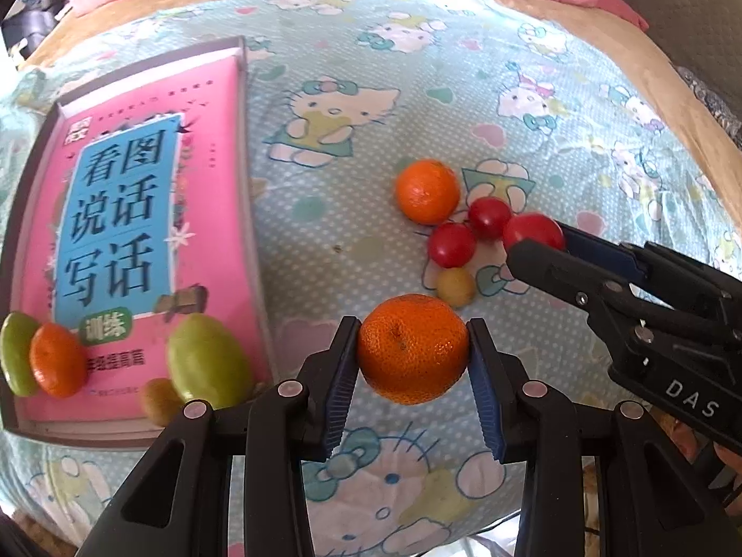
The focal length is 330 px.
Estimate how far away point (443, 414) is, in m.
0.160
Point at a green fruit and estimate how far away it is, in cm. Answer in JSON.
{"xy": [209, 366], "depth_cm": 10.8}
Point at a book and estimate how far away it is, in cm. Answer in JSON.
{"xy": [156, 196], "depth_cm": 16.7}
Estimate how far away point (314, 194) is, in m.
0.206
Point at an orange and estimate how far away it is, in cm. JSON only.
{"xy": [412, 342], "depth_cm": 9.9}
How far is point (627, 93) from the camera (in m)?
0.418
